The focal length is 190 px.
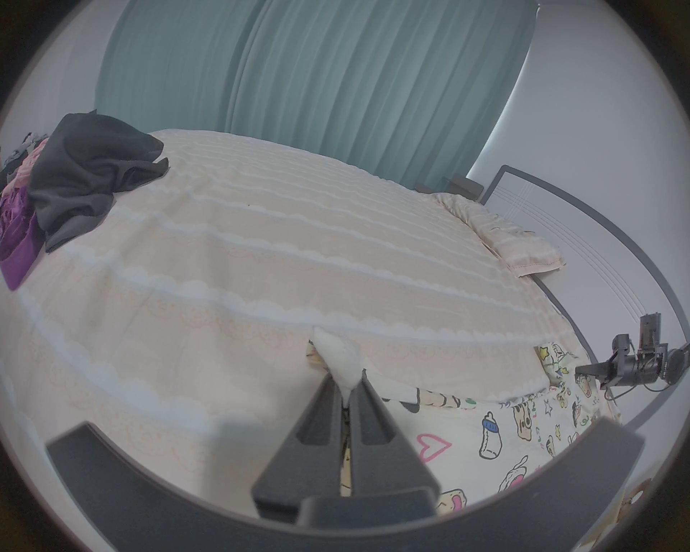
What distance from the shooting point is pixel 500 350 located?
0.593ft

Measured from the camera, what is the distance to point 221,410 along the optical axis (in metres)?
0.070

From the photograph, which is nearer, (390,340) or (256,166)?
(390,340)

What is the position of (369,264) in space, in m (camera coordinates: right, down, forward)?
(0.031, -0.014, 0.217)

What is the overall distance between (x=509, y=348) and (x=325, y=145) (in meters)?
1.301

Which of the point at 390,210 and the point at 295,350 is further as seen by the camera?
the point at 390,210

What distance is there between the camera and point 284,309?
0.131 metres

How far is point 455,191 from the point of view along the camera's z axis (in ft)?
3.898

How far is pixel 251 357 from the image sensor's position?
9.7cm

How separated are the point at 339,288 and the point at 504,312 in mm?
306

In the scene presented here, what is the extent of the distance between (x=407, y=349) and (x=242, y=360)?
121 millimetres

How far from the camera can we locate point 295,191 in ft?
1.055

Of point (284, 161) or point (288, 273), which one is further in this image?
point (284, 161)

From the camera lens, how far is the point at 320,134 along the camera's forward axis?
982mm

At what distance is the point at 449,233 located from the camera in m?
0.503

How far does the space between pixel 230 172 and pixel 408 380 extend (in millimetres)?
427

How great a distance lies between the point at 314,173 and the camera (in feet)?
1.599

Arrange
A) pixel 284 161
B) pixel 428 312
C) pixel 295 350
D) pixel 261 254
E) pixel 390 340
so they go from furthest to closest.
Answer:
pixel 284 161 > pixel 428 312 > pixel 261 254 > pixel 390 340 > pixel 295 350

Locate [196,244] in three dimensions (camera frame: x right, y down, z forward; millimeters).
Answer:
(-136, -30, 143)

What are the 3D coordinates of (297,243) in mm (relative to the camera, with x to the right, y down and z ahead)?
(-50, -36, 199)

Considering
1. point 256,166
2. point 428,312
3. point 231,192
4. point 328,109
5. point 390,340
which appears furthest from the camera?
point 328,109

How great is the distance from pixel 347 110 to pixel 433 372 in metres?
1.320

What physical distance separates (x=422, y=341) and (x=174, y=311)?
0.193 m
